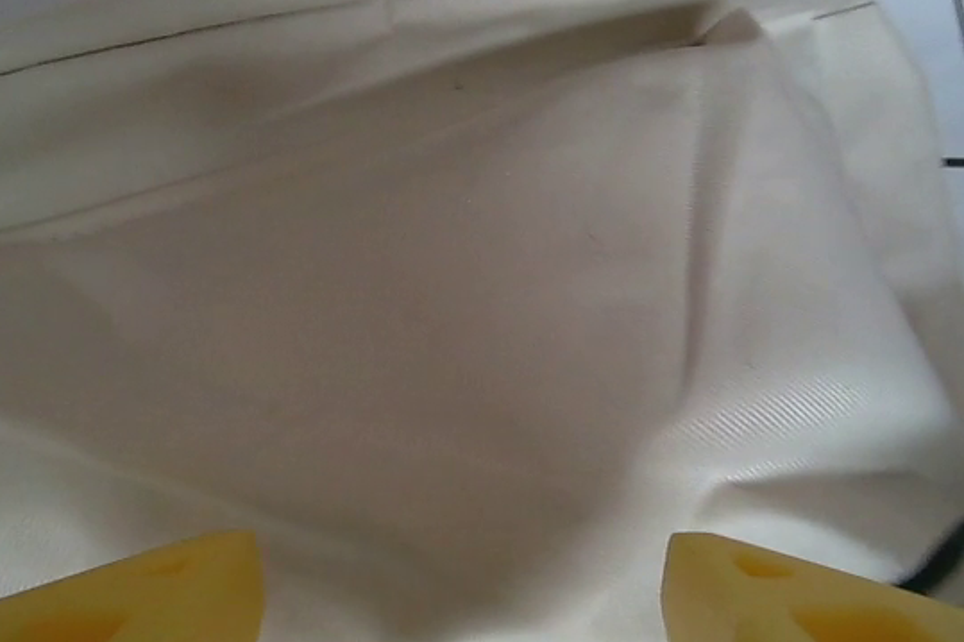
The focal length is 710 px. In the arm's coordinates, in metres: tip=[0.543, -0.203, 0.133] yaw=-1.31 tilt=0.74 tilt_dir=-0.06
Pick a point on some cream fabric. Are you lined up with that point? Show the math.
Cream fabric: at (637, 299)
Where the gripper would land if it went straight down: (395, 536)
Offset right in the picture ≈ 0.051 m
Offset up in the picture ≈ 0.049 m
Picture right, in the arm's axes = (cos(yaw), sin(yaw)) = (cos(-1.31), sin(-1.31)) = (0.258, -0.966)
Picture up, in the arm's axes = (-sin(yaw), cos(yaw)) = (0.966, 0.258)
Move = offset right * picture right + offset up * picture up = 0.051 * (0.258, -0.966) + 0.049 * (0.966, 0.258) = (0.060, -0.037) m
New position = tip + move = (0.543, -0.203) + (0.060, -0.037) = (0.603, -0.240) m
Distance to move = sqrt(0.060^2 + (-0.037)^2) = 0.070 m
Lined up (within 0.02 m)? 0.070 >= 0.02, so no
